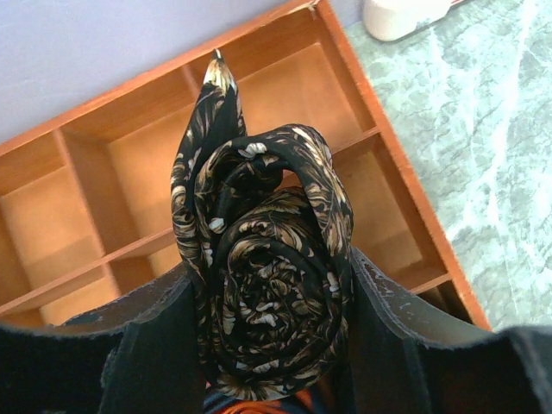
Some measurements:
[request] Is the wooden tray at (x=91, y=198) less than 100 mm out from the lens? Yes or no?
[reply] No.
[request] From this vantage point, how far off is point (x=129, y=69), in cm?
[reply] 21.9 cm.
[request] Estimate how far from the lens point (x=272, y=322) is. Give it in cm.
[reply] 11.3 cm.
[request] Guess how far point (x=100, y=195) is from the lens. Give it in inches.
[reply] 9.2 in.
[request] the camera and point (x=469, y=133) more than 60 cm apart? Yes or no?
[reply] No.
